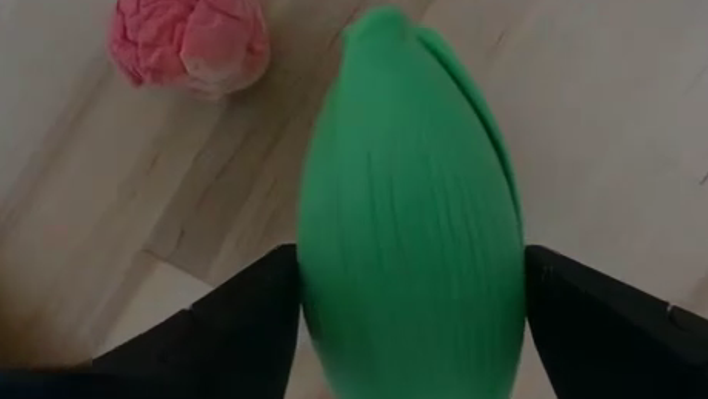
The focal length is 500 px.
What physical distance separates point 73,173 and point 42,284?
2.8 cm

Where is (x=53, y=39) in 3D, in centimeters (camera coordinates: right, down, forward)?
(-6.4, -3.4, 10.6)

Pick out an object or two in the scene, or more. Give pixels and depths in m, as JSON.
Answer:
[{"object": "green veggie", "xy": [408, 230], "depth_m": 0.087}]

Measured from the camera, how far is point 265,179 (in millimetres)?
121

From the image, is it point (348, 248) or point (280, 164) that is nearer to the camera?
point (348, 248)

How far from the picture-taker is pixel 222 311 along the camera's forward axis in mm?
74

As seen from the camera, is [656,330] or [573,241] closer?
[656,330]

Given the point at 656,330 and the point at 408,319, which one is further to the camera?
the point at 408,319

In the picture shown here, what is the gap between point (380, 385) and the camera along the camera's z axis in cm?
9.3

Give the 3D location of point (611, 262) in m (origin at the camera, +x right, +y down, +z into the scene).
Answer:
(0.074, 0.018, 0.142)

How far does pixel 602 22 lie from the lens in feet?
0.402

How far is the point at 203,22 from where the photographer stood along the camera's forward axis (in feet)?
0.310

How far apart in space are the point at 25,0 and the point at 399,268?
0.095 m

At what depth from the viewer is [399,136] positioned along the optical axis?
3.42 inches

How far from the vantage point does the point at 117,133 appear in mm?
113

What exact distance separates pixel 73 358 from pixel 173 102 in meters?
0.069

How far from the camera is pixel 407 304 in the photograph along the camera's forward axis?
0.293ft

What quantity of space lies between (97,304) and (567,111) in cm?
12.8
